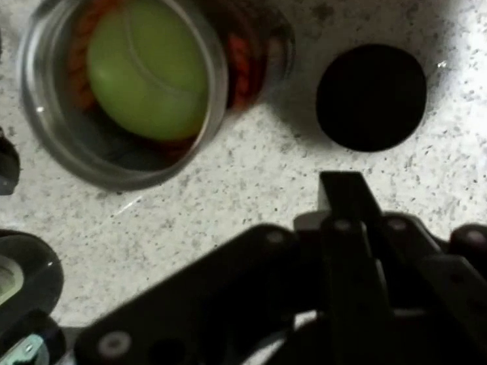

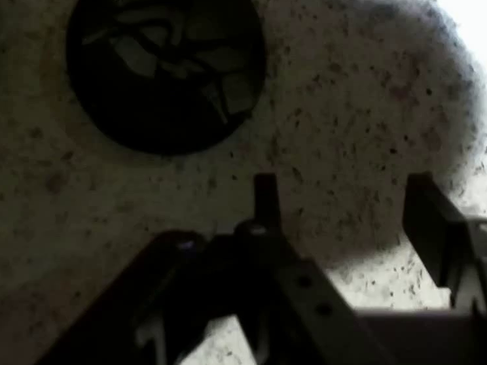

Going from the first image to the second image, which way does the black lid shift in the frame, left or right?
Left

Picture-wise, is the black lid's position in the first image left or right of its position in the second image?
Right

